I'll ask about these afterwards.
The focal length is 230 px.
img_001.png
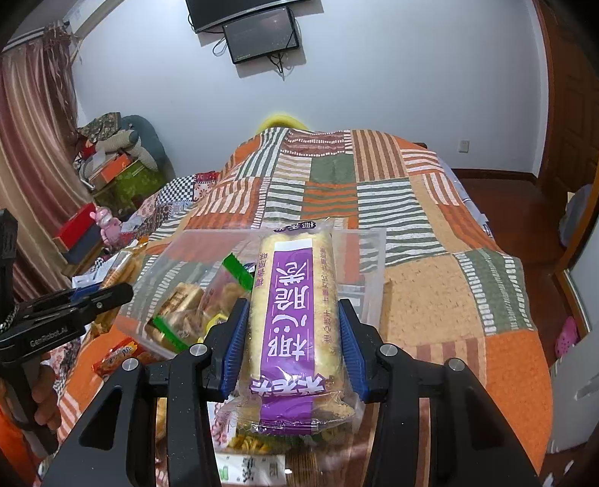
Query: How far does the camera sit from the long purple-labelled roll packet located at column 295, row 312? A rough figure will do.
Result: 4 inches
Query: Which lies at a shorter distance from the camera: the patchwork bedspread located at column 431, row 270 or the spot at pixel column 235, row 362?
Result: The spot at pixel column 235, row 362
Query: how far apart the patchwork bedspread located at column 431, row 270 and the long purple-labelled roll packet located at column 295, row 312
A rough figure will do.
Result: 8 inches
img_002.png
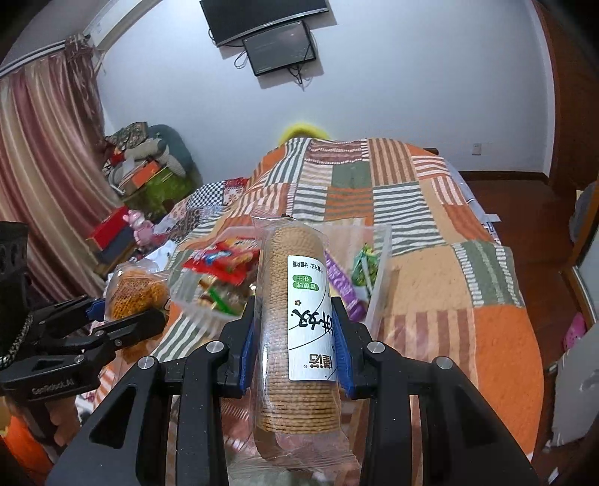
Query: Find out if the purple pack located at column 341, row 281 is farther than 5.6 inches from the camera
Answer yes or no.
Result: Yes
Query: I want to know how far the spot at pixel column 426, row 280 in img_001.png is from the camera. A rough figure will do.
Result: 9 inches
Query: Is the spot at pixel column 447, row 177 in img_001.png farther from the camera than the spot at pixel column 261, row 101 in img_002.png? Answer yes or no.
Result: No
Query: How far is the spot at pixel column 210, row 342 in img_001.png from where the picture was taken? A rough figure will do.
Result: 3 inches
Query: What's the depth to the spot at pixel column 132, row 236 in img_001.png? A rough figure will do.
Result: 33 inches
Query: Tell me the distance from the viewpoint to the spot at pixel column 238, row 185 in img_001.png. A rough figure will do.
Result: 21 inches
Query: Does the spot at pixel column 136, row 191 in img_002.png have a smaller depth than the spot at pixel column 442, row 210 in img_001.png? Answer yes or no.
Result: No
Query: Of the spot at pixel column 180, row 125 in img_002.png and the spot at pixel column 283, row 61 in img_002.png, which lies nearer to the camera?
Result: The spot at pixel column 283, row 61 in img_002.png
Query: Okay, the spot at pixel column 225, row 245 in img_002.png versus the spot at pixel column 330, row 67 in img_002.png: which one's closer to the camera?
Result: The spot at pixel column 225, row 245 in img_002.png
